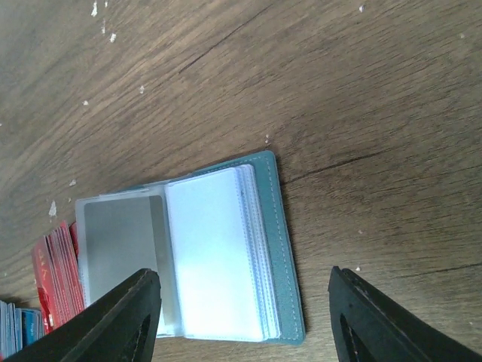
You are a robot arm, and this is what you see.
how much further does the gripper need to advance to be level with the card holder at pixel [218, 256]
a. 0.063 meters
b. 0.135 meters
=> a
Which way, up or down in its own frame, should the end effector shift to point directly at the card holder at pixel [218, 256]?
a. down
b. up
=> a
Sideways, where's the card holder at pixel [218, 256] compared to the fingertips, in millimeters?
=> 14 millimeters left
